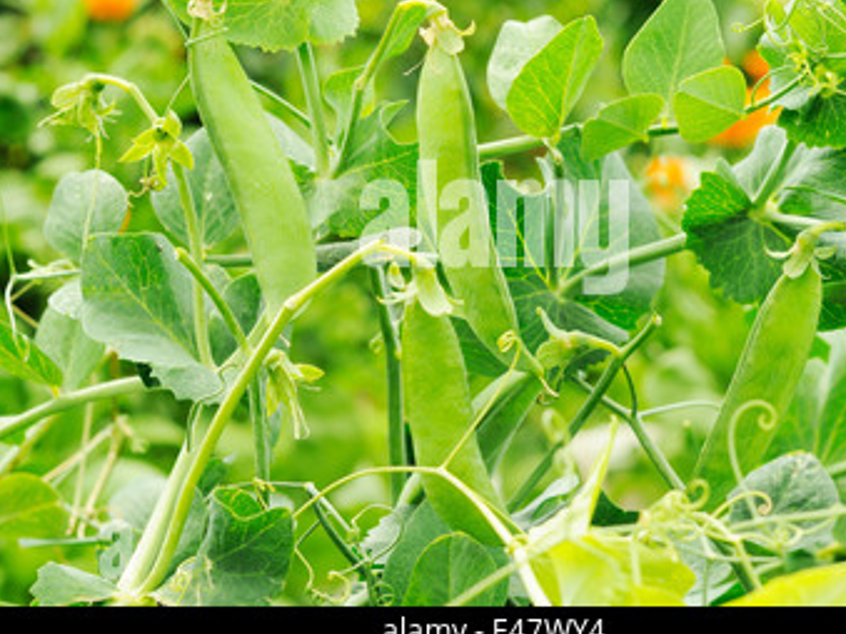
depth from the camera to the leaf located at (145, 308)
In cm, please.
40.7 cm
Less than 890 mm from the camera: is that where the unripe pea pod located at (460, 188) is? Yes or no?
Yes
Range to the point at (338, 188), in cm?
42.9 cm
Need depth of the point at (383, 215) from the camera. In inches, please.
16.8 in
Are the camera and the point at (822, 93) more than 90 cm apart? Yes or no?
No
